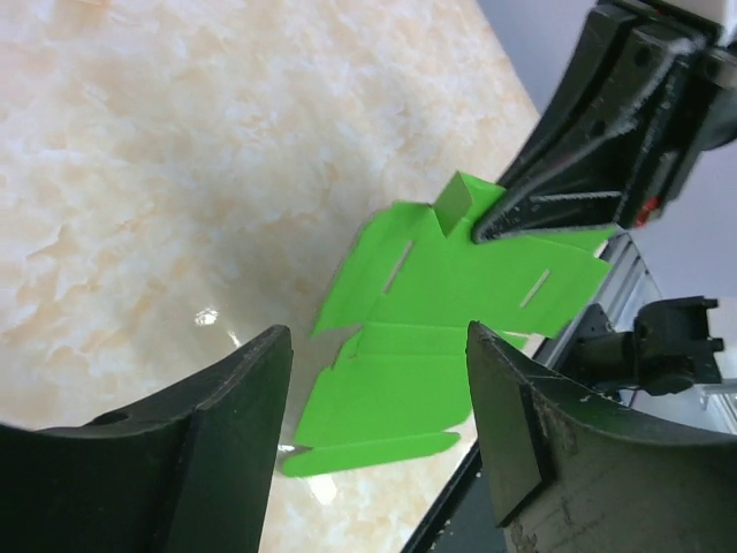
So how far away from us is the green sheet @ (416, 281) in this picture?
9.7 inches
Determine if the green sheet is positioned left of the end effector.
nope
